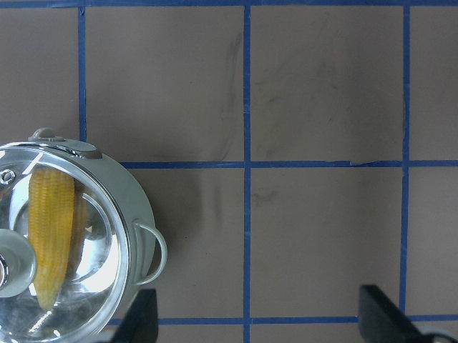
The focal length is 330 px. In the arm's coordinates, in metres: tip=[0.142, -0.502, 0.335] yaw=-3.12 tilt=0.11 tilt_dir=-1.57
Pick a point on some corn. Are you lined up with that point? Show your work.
Corn: at (51, 187)
Going straight down, the gripper lands at: (239, 213)
Error right in the picture ≈ -0.228 m
Error up in the picture ≈ 0.046 m
Picture right, in the arm's axes = (cos(yaw), sin(yaw)) = (cos(-3.12), sin(-3.12)) = (-1.000, -0.022)
Picture up, in the arm's axes = (-sin(yaw), cos(yaw)) = (0.022, -1.000)
Move = error right × picture right + error up × picture up = -0.228 × (-1.000, -0.022) + 0.046 × (0.022, -1.000) = (0.229, -0.041) m
Goal = tip + move = (0.142, -0.502) + (0.229, -0.041) = (0.371, -0.543) m
Length of the move = √(0.229² + (-0.041)²) = 0.233 m
Lined up (within 0.02 m)? 0.233 ≥ 0.02, so no
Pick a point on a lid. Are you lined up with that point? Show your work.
Lid: at (64, 254)
Going straight down, the gripper lands at: (239, 213)
Error right in the picture ≈ -0.220 m
Error up in the picture ≈ -0.037 m
Picture right, in the arm's axes = (cos(yaw), sin(yaw)) = (cos(-3.12), sin(-3.12)) = (-1.000, -0.022)
Picture up, in the arm's axes = (-sin(yaw), cos(yaw)) = (0.022, -1.000)
Move = error right × picture right + error up × picture up = -0.220 × (-1.000, -0.022) + (-0.037) × (0.022, -1.000) = (0.219, 0.042) m
Goal = tip + move = (0.142, -0.502) + (0.219, 0.042) = (0.361, -0.460) m
Length of the move = √(0.219² + 0.042²) = 0.223 m
Lined up (within 0.02 m)? 0.223 ≥ 0.02, so no
